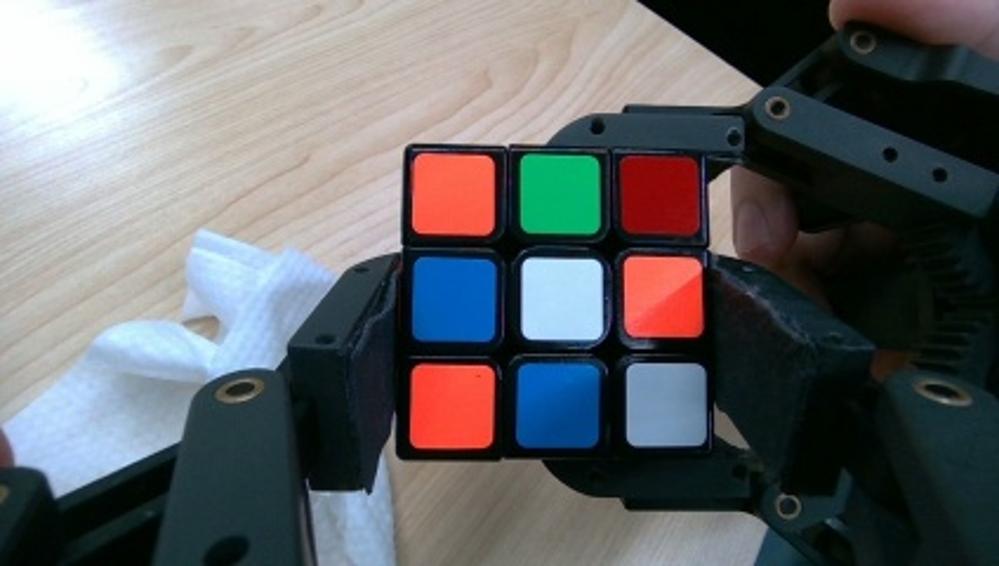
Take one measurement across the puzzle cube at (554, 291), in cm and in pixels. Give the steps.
True size ≈ 5.5 cm
Endpoints: (554, 147), (554, 456)
Apparent size = 456 − 147 = 309 px
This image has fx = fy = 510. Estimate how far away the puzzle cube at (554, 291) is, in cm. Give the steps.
Depth = focal length × true size ÷ apparent size = 510 × 5.5 ÷ 309 = 9.1 cm
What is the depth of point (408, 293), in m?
0.093
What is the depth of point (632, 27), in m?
0.404
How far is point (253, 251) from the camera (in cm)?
20.7
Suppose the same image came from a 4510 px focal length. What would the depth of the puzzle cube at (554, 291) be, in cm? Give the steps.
Depth = focal length × true size ÷ apparent size = 4510 × 5.5 ÷ 309 = 80.3 cm
